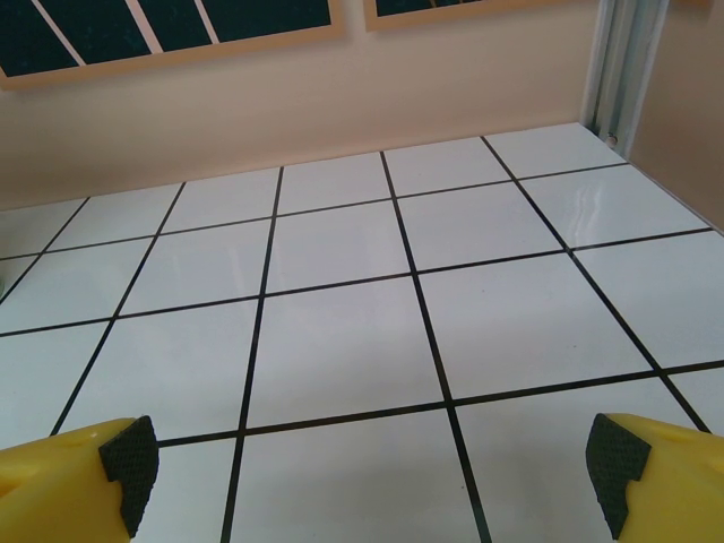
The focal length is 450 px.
The nearer to the camera, of point column 510, row 344 and point column 308, row 239, is point column 510, row 344.
The nearer to the camera, of point column 601, row 146 and point column 668, row 293, is point column 668, row 293.
The nearer to the camera, of point column 31, row 165 and point column 480, row 299, is point column 480, row 299.
The scene depth at point column 663, row 308 is 238 mm.
